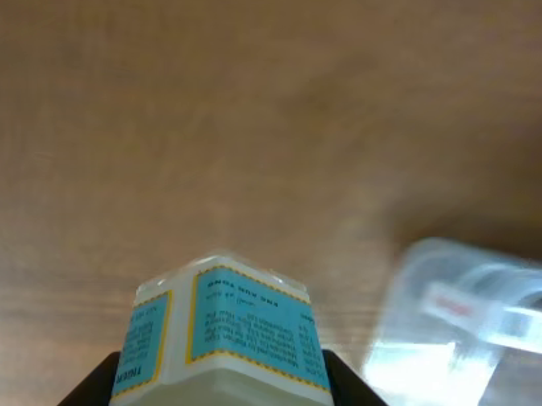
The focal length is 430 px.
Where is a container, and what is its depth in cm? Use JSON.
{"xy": [222, 388], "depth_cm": 6.5}
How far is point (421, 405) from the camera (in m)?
0.307
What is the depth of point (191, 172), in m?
0.256
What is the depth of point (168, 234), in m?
0.264
